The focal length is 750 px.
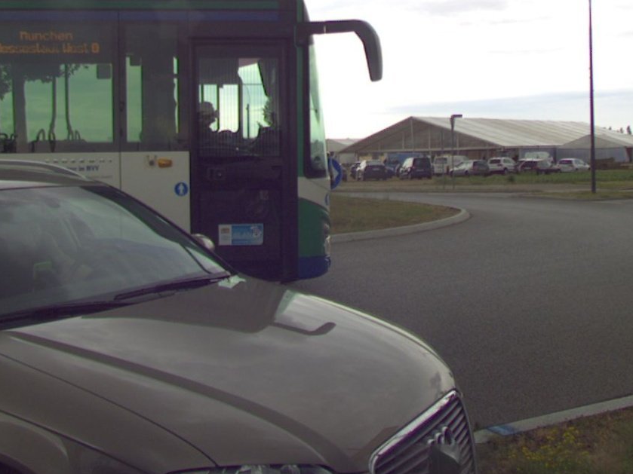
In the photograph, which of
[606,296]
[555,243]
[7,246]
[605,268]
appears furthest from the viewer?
[555,243]

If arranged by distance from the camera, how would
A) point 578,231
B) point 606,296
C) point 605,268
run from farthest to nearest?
point 578,231 > point 605,268 > point 606,296

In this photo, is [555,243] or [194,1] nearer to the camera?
[194,1]

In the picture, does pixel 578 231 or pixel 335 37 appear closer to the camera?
pixel 335 37

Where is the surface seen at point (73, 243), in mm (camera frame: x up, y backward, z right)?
(-30, -3999, -1307)

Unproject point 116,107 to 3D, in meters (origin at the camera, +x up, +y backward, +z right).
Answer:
(1.13, -6.57, -1.79)

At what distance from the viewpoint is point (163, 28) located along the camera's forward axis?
6347mm

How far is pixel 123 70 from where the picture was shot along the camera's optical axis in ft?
20.8

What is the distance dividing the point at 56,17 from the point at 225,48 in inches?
58.8

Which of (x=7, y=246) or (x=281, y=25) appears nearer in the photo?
(x=7, y=246)

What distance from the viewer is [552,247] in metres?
11.9

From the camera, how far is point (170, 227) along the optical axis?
353 centimetres

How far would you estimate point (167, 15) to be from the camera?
6.35 metres

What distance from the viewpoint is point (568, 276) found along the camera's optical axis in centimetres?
895

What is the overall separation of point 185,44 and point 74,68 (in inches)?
39.1

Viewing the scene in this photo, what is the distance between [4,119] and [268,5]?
247 cm

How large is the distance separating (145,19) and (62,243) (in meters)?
3.10

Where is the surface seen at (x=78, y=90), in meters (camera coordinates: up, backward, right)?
(1.22, -6.25, -2.05)

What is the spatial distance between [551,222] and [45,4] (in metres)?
13.0

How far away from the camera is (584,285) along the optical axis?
27.2 ft

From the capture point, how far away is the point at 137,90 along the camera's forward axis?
6.40 meters

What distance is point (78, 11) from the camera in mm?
6247

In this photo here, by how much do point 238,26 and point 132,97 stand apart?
1117mm
